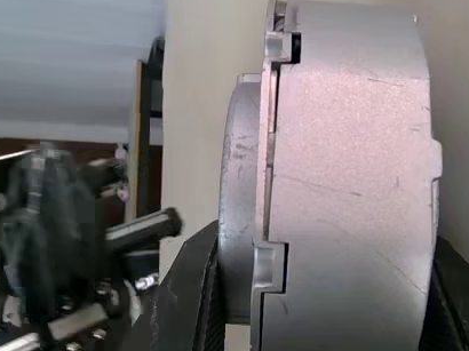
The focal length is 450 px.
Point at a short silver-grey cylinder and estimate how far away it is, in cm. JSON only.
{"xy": [340, 218], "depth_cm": 6.7}
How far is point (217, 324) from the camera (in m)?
0.078
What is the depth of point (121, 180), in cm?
17.1
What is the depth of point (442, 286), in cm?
7.4
